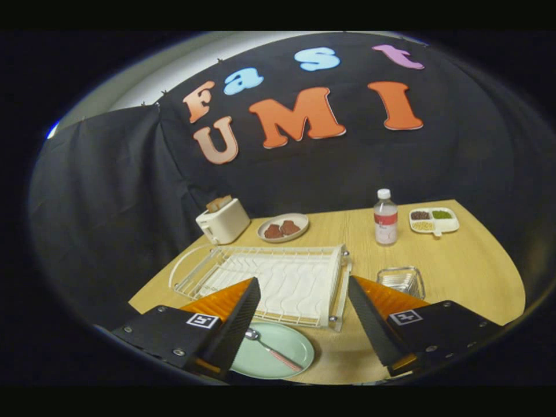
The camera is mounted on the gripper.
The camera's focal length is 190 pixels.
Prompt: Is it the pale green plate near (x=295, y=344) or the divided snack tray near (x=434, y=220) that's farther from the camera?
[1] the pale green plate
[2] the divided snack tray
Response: [2] the divided snack tray

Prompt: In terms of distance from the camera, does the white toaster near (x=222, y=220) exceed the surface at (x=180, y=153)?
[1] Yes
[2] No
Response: [2] No

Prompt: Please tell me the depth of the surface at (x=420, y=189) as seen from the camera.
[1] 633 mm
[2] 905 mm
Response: [1] 633 mm

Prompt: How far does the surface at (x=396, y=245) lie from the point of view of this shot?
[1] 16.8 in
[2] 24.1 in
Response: [1] 16.8 in

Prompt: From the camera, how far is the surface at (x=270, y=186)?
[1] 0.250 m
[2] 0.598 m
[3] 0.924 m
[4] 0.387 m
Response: [3] 0.924 m

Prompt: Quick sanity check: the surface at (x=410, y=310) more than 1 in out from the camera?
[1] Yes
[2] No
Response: [1] Yes

